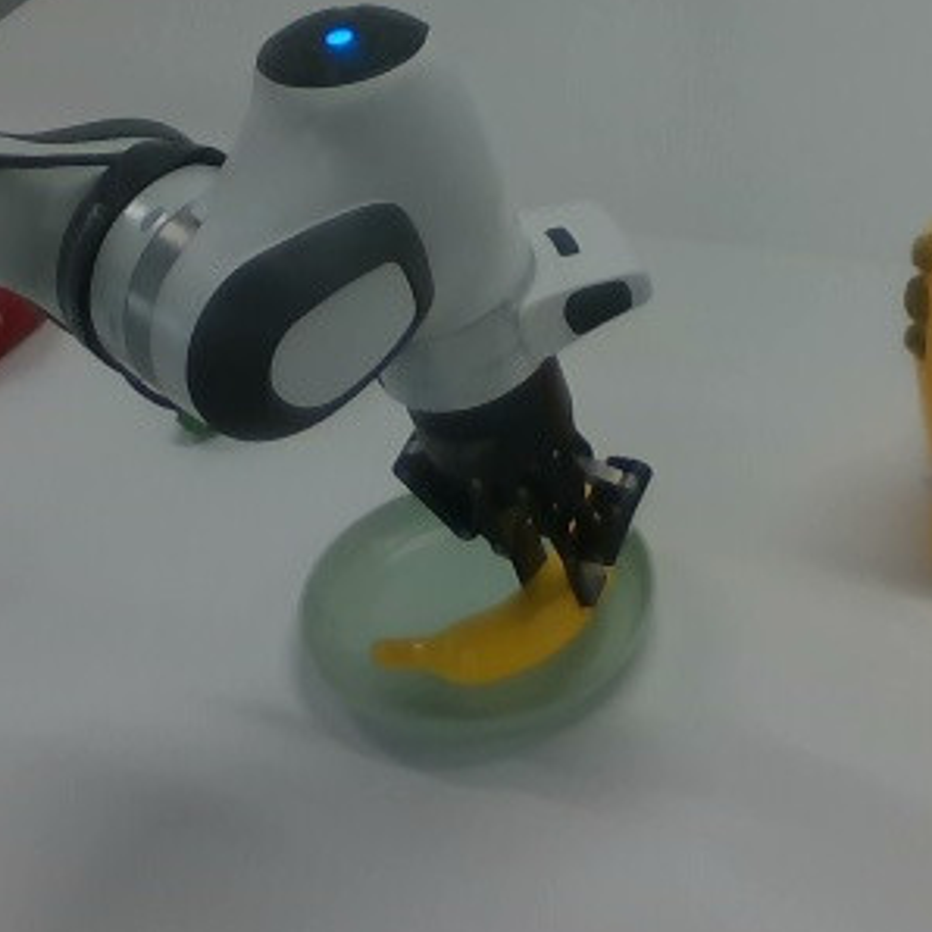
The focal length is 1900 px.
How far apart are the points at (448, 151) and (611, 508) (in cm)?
21.9
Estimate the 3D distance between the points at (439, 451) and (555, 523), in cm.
7.9
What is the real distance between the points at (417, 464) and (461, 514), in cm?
3.6
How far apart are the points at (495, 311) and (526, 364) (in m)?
0.038
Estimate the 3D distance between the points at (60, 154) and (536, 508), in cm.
28.5
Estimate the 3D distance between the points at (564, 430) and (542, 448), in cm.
1.6
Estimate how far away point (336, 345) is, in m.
0.740
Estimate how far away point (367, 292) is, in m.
0.738
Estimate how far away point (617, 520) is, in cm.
89.7
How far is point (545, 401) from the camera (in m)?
0.864
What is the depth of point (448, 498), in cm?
95.7
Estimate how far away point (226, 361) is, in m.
0.722
